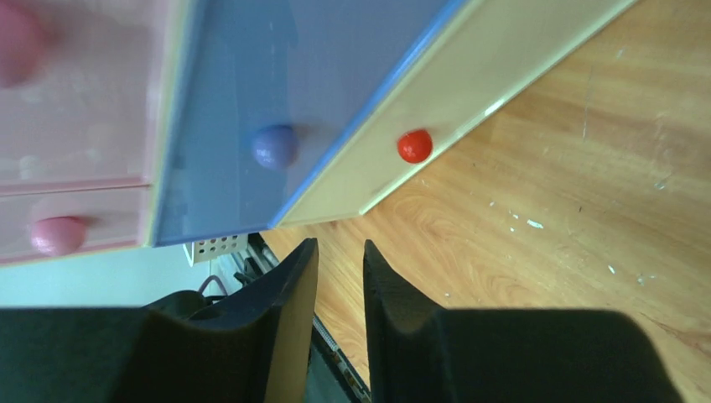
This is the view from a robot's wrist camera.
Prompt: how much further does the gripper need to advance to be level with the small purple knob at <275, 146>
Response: 1.1 in more.

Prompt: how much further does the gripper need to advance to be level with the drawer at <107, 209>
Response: 0.8 in more.

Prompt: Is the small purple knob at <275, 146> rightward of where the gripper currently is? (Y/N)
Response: N.

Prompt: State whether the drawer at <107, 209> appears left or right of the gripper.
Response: Going by the photo, left.

